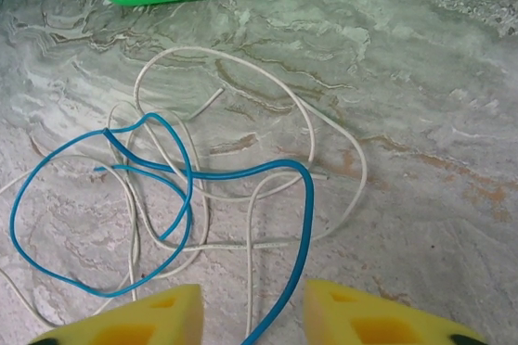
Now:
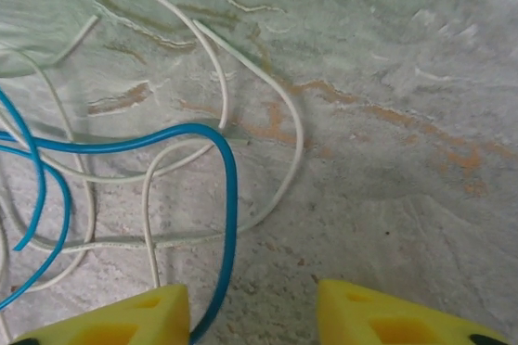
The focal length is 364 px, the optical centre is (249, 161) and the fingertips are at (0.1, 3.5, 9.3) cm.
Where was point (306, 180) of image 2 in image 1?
[370, 205]
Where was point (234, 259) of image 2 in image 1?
[308, 262]
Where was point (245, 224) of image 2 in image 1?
[318, 235]
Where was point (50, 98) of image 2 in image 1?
[183, 142]
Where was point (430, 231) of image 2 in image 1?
[467, 246]
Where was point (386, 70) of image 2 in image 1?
[431, 129]
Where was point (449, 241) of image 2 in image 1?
[482, 255]
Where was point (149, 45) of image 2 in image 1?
[258, 109]
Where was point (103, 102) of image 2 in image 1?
[221, 146]
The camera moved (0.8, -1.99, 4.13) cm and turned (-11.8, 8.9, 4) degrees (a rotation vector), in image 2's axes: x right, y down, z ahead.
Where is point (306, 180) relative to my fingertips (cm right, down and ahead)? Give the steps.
Same point in image 1: (370, 205)
Lens distortion: small
Without the rotation = (370, 205) rotated by (11.8, -8.9, -4) degrees = (310, 123)
Disparity in y = 123 − 180 = -57 px
Pixels from centre = 123 − 161 = -38 px
Depth = (focal length × move down − pixels from centre × move ahead) ÷ disparity = (364 × (-1.99) − (-38) × 4.13) ÷ (-57) = (-724.36 − (-156.94)) ÷ (-57) = -567.42 ÷ (-57) = 10.0 cm
Right of the camera = (x − centre x) × depth ÷ focal length = (306 − 249) × 10.0 ÷ 364 = 1.6 cm
Down from the camera = (y − centre y) × depth ÷ focal length = (180 − 161) × 10.0 ÷ 364 = 0.5 cm
Offset = (right, down, depth) − fingertips = (1.6, 0.5, 10.0) − (0.1, 3.5, 9.3) = (1.5, -3.0, 0.7) cm
Between the fingers? no
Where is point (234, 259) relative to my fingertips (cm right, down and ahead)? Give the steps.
Same point in image 1: (308, 262)
Lens distortion: small
Without the rotation = (308, 262) rotated by (11.8, -8.9, -4) degrees = (254, 182)
Disparity in y = 182 − 259 = -77 px
Pixels from centre = 182 − 161 = 21 px
Depth = (focal length × move down − pixels from centre × move ahead) ÷ disparity = (364 × (-1.99) − 21 × 4.13) ÷ (-77) = (-724.36 − 86.73) ÷ (-77) = -811.09 ÷ (-77) = 10.5 cm
Right of the camera = (x − centre x) × depth ÷ focal length = (234 − 249) × 10.5 ÷ 364 = -0.4 cm
Down from the camera = (y − centre y) × depth ÷ focal length = (259 − 161) × 10.5 ÷ 364 = 2.8 cm
Offset = (right, down, depth) − fingertips = (-0.4, 2.8, 10.5) − (0.1, 3.5, 9.3) = (-0.5, -0.7, 1.2) cm
Between the fingers? maybe
